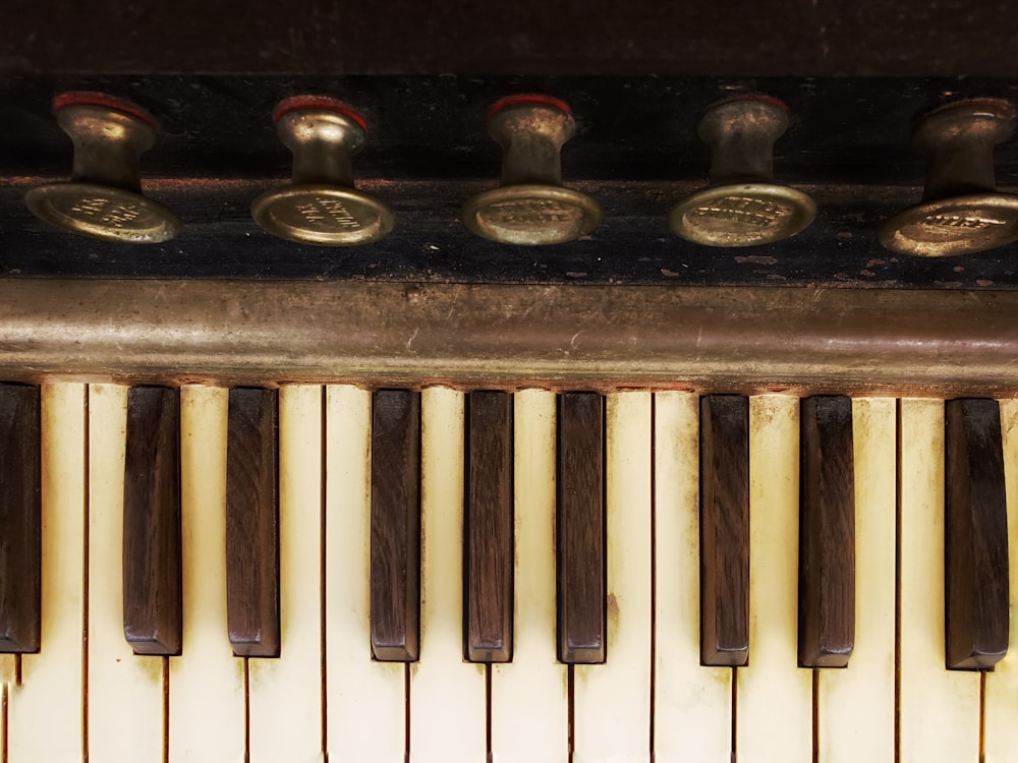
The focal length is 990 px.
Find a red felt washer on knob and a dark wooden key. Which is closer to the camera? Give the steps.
Red felt washer on knob: at (103, 104), depth ~ 24.0 cm
Dark wooden key: at (975, 536), depth ~ 32.6 cm
Depths: 24.0 < 32.6
Closer to the camera: red felt washer on knob
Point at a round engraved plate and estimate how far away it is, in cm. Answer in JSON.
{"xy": [104, 213], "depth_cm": 24.0}
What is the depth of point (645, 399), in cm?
34.2
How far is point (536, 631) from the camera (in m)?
0.340
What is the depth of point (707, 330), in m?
0.313
